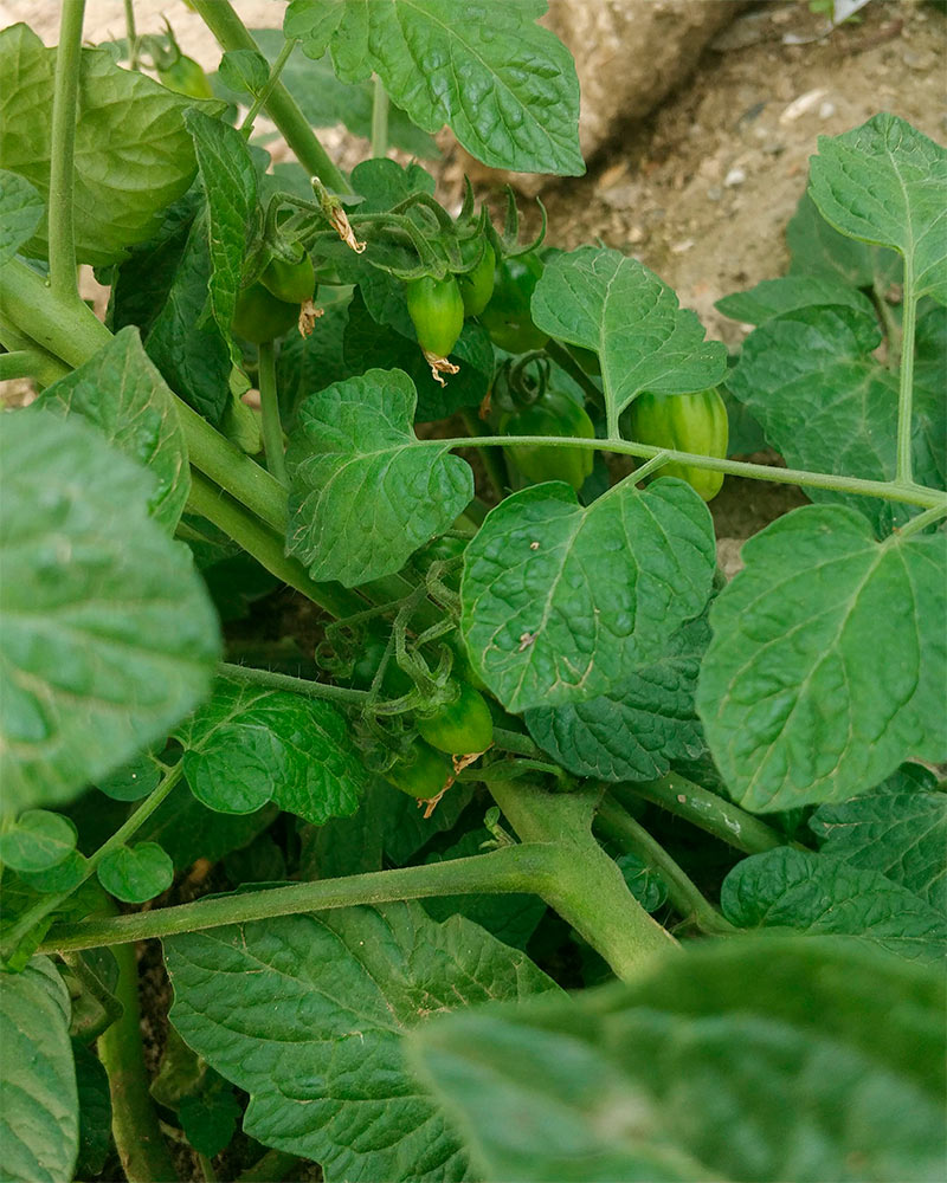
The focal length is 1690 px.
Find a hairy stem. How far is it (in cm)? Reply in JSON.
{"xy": [265, 545], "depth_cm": 46.8}
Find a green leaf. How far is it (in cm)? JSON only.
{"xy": [581, 588], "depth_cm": 39.7}
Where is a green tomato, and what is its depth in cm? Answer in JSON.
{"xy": [684, 432], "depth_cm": 46.8}
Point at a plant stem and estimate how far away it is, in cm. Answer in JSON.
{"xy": [324, 894], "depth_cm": 43.2}
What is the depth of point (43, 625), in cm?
29.7
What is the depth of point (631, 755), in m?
0.463
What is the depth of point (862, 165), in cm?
46.0
